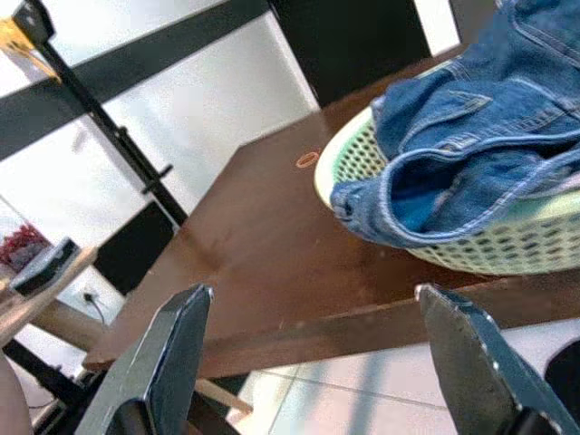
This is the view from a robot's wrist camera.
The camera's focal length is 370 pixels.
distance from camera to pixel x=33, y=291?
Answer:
It's roughly 812 millimetres from the lens.
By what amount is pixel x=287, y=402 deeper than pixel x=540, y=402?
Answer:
Estimated 1090 millimetres.
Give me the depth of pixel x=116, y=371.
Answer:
73 millimetres.
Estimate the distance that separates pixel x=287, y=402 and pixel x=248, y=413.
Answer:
144 millimetres or so.
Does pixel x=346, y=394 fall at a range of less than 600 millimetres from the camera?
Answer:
Nope.
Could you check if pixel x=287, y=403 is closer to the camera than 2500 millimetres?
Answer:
Yep.
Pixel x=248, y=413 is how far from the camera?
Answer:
Maybe 1196 millimetres.
